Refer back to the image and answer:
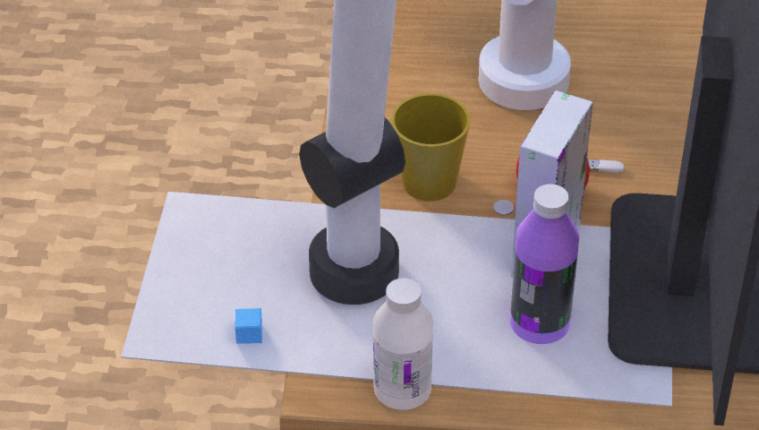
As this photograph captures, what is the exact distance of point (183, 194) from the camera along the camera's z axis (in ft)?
6.015

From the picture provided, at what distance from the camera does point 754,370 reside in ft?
5.446

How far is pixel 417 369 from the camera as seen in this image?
1602 mm

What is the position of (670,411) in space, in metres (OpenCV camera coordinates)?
(0.262, 0.177, 1.638)

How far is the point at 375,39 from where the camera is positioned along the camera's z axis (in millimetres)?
1500

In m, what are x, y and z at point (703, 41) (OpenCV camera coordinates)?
(0.278, -0.149, 1.564)

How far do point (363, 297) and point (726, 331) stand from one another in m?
0.393

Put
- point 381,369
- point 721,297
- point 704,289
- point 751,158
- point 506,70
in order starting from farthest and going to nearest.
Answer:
point 506,70, point 704,289, point 381,369, point 721,297, point 751,158

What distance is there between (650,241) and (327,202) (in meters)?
0.337

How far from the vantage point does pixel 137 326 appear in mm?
1709

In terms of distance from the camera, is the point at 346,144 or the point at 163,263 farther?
the point at 163,263

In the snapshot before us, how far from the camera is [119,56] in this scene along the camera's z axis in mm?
2951

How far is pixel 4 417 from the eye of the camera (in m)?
2.427

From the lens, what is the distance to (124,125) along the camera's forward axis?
2834mm

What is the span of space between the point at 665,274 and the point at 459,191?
231 millimetres

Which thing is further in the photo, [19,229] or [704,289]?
[19,229]

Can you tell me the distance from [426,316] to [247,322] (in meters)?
0.190
